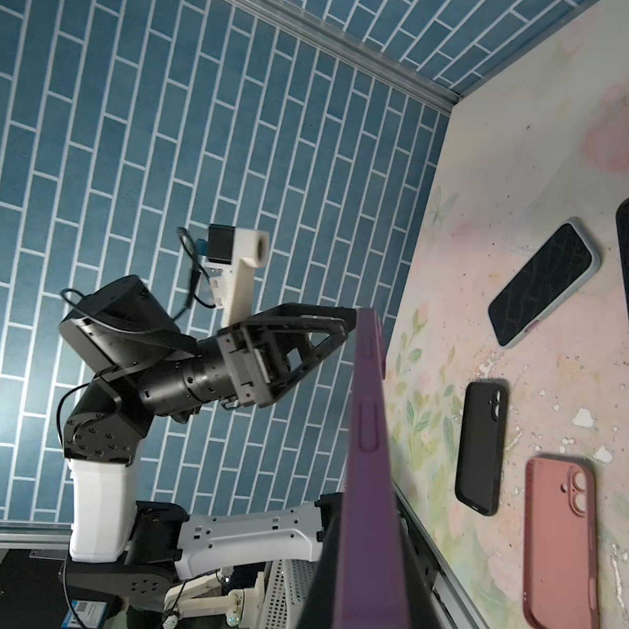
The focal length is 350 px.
Along whichever side is longest, how long is the phone at (565, 260)?

5.8 inches.

